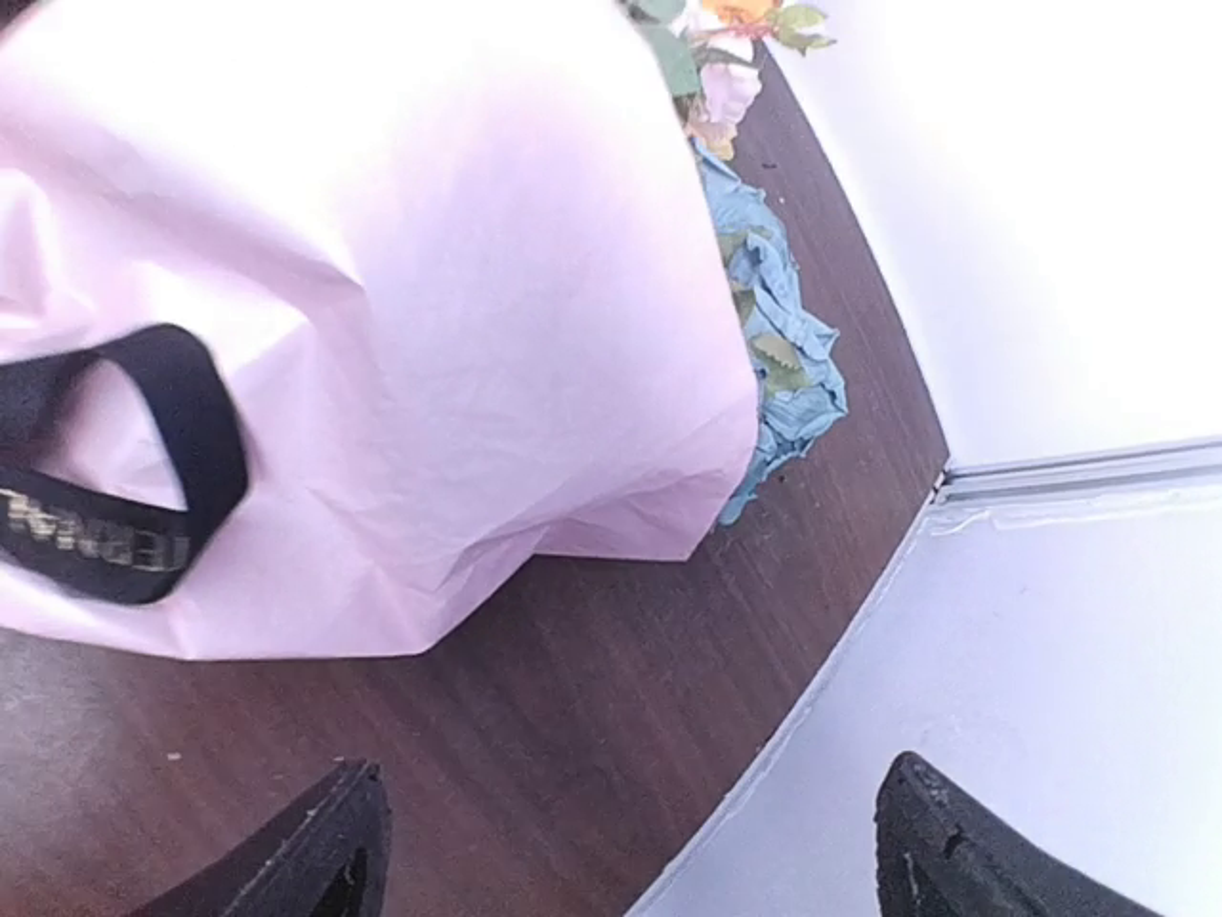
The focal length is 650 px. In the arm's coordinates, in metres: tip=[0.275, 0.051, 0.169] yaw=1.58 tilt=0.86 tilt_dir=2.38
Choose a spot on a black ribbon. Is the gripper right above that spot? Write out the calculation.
Black ribbon: pixel (117, 549)
Where the gripper would land: (353, 662)
Offset right in the picture ≈ -0.080 m
Offset up in the picture ≈ 0.039 m
Picture right, in the arm's axes = (cos(yaw), sin(yaw)) = (cos(1.58), sin(1.58)) = (-0.009, 1.000)
Picture up, in the arm's axes = (-sin(yaw), cos(yaw)) = (-1.000, -0.009)
Move = offset right · picture right + offset up · picture up = -0.080 · (-0.009, 1.000) + 0.039 · (-1.000, -0.009) = (-0.038, -0.080) m
New position = tip + move = (0.275, 0.051) + (-0.038, -0.080) = (0.237, -0.029) m
Length of the move = √((-0.038)² + (-0.080)²) = 0.089 m
Lined up (within 0.02 m)? 0.089 ≥ 0.02, so no
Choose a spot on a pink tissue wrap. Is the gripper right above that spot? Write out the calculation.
Pink tissue wrap: pixel (426, 228)
Where the gripper would land: (353, 662)
Offset right in the picture ≈ -0.024 m (measured in the arm's xy plane; from this camera angle, the point appears right of the landing spot)
Offset up in the picture ≈ 0.101 m
Picture right, in the arm's axes = (cos(yaw), sin(yaw)) = (cos(1.58), sin(1.58)) = (-0.009, 1.000)
Picture up, in the arm's axes = (-sin(yaw), cos(yaw)) = (-1.000, -0.009)
Move = offset right · picture right + offset up · picture up = -0.024 · (-0.009, 1.000) + 0.101 · (-1.000, -0.009) = (-0.101, -0.025) m
New position = tip + move = (0.275, 0.051) + (-0.101, -0.025) = (0.174, 0.026) m
Length of the move = √((-0.101)² + (-0.025)²) = 0.104 m
Lined up (within 0.02 m)? 0.104 ≥ 0.02, so no
